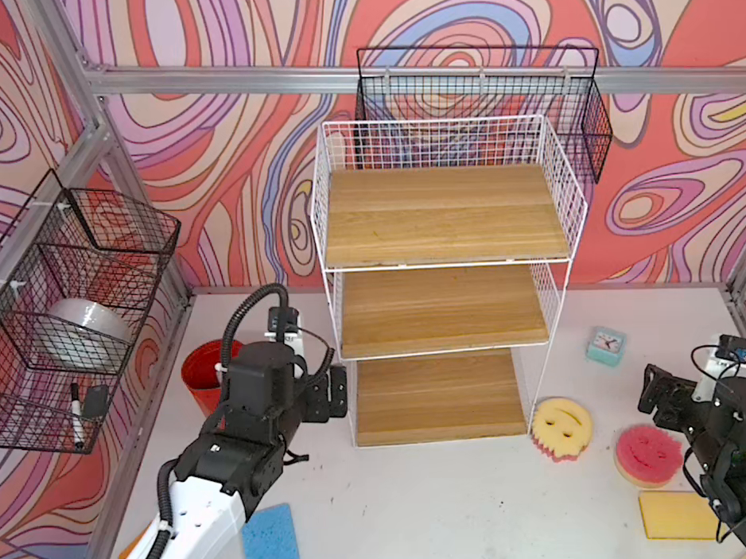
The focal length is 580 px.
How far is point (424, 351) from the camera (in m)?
0.829
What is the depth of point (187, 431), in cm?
100.5
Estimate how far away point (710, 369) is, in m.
0.743
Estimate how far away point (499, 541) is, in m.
0.899
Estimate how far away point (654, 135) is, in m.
1.042
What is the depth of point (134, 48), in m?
0.898
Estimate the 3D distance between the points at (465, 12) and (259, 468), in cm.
73.1
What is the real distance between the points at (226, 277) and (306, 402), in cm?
66.2
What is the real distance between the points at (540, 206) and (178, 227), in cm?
53.4
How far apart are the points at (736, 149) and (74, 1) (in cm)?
109.8
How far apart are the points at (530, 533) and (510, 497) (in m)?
0.064
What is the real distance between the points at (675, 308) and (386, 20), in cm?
81.3
